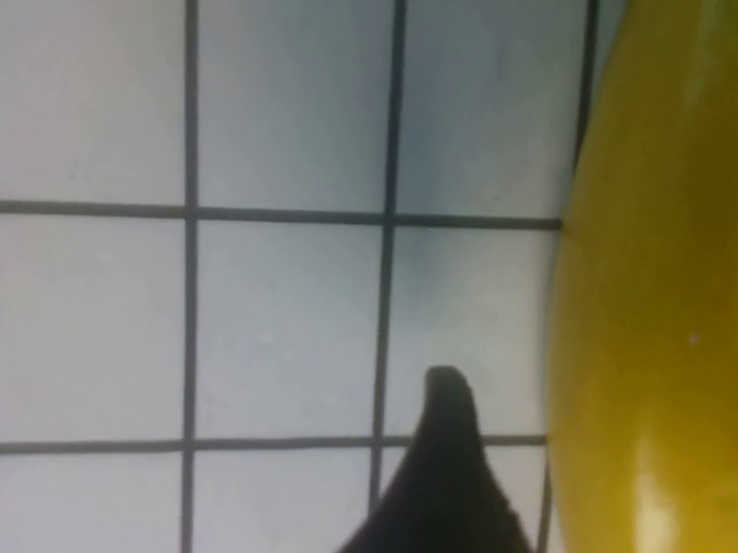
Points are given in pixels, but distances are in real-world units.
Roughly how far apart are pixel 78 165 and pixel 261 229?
3.7cm

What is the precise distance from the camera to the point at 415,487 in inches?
3.20

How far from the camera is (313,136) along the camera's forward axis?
14.1 centimetres

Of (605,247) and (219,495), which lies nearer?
(605,247)

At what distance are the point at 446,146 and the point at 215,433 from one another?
7.7 cm

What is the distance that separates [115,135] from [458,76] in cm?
6.9

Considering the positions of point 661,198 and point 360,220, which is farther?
point 360,220

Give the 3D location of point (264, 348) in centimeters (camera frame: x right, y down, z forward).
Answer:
(-2.1, 1.2, 14.7)

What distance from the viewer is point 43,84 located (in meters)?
0.134

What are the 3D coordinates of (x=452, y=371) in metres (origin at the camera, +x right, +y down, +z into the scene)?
(0.019, 0.018, 0.152)

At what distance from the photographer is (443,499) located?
78 millimetres

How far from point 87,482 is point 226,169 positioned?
0.071m

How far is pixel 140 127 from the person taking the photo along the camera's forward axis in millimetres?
137

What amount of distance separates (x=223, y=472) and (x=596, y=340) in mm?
82

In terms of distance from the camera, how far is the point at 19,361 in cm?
14.2

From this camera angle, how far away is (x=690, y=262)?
0.116 m

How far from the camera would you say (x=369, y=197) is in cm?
14.4

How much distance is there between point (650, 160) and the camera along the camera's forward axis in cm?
11.9

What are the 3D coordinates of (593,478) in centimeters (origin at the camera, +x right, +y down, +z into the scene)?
(4.3, 3.6, 13.4)

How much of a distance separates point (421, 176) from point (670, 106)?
0.158ft

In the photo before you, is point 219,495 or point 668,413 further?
point 219,495
